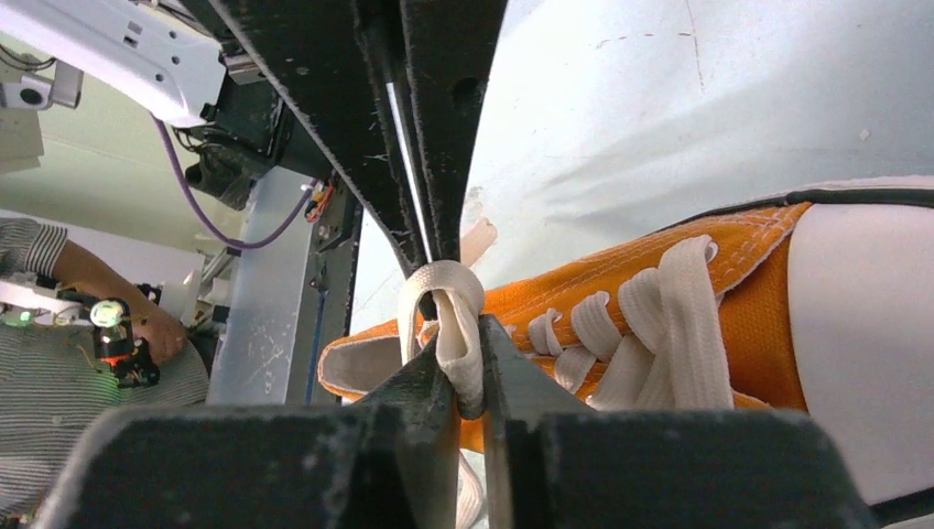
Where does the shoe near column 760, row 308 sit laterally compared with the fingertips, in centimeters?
right 6.6 centimetres
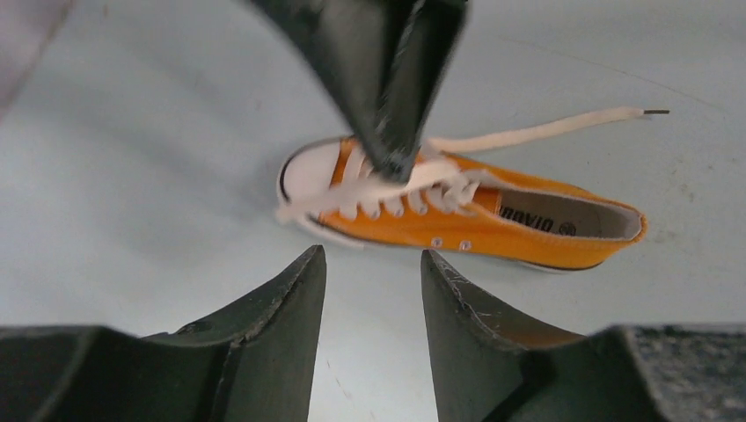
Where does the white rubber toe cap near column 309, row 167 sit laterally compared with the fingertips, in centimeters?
left 4.7 centimetres
